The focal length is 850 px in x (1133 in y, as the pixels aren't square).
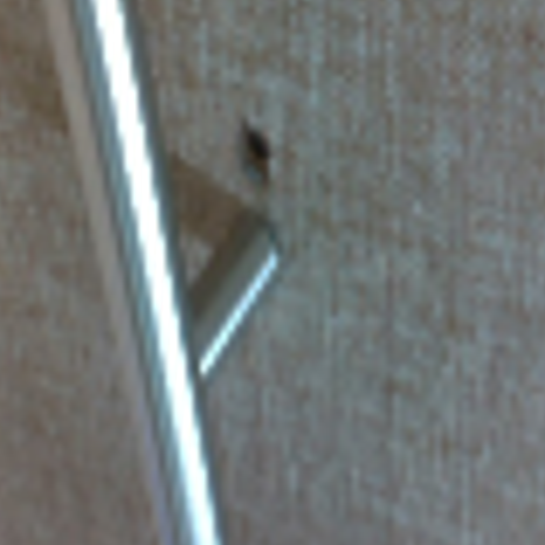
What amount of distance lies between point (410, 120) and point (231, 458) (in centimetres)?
7.5

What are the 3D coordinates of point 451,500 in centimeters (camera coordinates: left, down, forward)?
(-3.3, 3.1, 15.5)

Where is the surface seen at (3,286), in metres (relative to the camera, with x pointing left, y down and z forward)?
(0.061, 0.002, 0.195)

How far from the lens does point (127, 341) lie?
0.128 m

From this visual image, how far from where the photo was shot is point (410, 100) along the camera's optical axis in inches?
5.01

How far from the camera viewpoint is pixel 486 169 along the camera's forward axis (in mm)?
126

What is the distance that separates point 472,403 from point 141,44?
2.83 inches

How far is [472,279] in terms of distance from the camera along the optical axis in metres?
0.135

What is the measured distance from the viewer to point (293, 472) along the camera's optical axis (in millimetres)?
172

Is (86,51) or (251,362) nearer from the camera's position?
(86,51)

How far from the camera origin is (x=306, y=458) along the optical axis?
169 millimetres

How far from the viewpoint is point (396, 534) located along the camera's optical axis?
166mm

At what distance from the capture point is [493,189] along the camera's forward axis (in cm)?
12.7

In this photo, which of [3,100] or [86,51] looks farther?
[3,100]

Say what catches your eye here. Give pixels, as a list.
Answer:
- handle (127, 210)

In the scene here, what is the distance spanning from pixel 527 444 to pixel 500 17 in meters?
0.056
